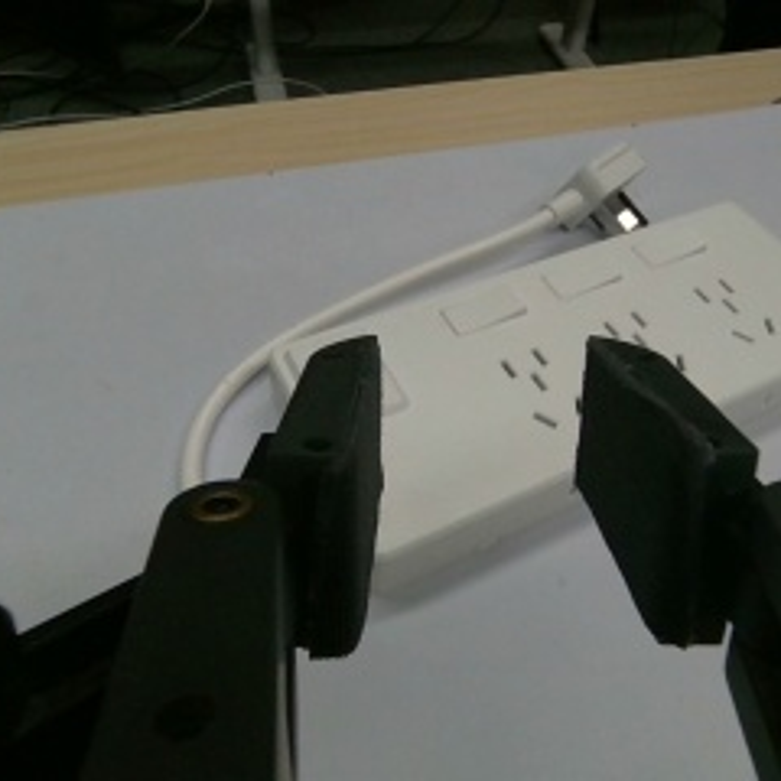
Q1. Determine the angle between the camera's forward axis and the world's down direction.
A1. 38°

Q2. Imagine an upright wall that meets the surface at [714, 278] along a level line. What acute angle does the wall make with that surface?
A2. 90°

